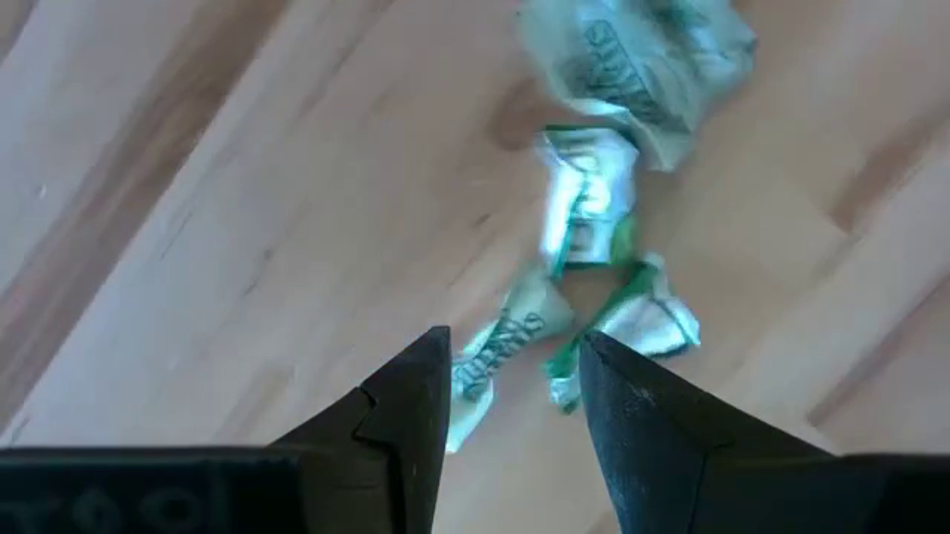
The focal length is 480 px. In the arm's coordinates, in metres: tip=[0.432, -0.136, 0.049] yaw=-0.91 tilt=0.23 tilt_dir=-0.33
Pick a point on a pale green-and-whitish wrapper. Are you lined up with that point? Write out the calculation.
Pale green-and-whitish wrapper: at (641, 60)
Where the gripper would land: (486, 304)
Error right in the image ≈ 0.040 m
Error up in the image ≈ 0.070 m
Image right, in the arm's axes = (cos(yaw), sin(yaw)) = (cos(-0.91), sin(-0.91)) = (0.614, -0.790)
Image up, in the arm's axes = (-sin(yaw), cos(yaw)) = (0.790, 0.614)
Move = error right × image right + error up × image up = 0.040 × (0.614, -0.790) + 0.070 × (0.790, 0.614) = (0.080, 0.011) m
Goal = tip + move = (0.432, -0.136) + (0.080, 0.011) = (0.512, -0.125) m
Length of the move = √(0.080² + 0.011²) = 0.081 m
Lined up (within 0.02 m)? 0.081 ≥ 0.02, so no
